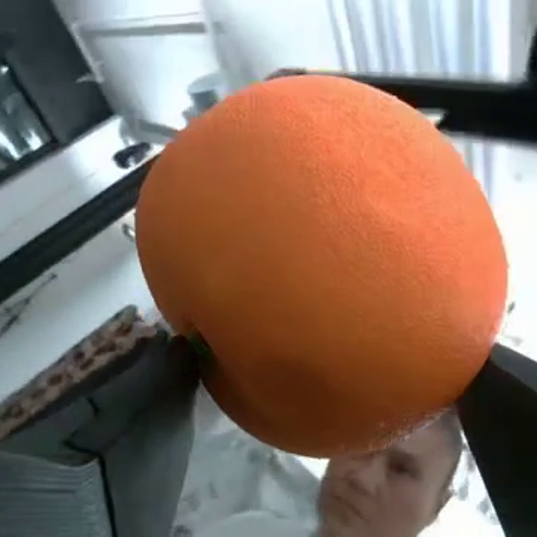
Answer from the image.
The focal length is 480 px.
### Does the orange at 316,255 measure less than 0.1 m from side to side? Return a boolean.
True

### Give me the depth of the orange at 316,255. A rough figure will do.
3 in.

